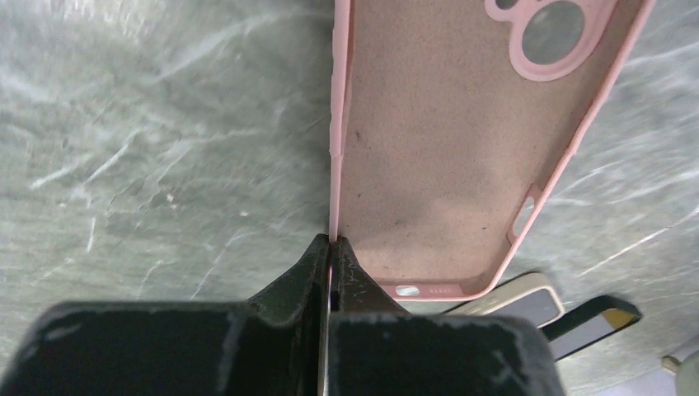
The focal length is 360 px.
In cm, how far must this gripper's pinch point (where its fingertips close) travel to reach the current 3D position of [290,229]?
1.9

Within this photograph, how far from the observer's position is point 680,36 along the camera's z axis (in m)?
0.120

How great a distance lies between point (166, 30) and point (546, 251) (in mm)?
219

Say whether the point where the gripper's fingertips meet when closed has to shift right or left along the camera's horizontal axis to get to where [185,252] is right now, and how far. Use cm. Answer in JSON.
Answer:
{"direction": "left", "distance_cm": 6.2}

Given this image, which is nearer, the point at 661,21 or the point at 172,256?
the point at 661,21

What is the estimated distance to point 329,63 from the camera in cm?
10.2

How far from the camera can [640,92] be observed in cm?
13.5

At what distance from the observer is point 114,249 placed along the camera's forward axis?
13.8 cm

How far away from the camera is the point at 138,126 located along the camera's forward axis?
10.4cm

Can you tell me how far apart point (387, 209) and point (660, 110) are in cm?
11.9

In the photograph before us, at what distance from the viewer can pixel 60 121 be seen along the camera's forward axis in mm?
98

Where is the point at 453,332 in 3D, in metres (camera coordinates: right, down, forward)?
(0.010, 0.012, 0.033)

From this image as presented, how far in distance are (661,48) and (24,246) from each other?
23.6cm

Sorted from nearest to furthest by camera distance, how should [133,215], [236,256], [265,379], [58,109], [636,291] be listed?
1. [265,379]
2. [58,109]
3. [133,215]
4. [236,256]
5. [636,291]

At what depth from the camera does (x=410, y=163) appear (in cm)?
14.0

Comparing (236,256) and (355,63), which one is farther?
(236,256)

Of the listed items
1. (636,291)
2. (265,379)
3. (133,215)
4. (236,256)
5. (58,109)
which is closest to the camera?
(265,379)

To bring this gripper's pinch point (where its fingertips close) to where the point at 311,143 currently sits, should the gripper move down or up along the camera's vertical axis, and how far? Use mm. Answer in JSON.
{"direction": "up", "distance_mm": 37}

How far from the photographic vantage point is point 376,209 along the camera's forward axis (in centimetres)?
15.5

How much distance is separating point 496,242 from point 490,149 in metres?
0.066

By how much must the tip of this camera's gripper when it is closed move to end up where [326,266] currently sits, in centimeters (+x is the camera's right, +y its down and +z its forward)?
(-0.1, 0.3, -3.9)

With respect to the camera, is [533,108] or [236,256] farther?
[236,256]

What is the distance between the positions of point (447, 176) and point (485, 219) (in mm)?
39

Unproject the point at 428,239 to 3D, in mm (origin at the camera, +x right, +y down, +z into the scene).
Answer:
(39, 19, 174)

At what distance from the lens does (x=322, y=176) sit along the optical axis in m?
0.133

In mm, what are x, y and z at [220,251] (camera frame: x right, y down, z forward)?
(-55, 22, 151)

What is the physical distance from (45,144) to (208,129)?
0.045 meters
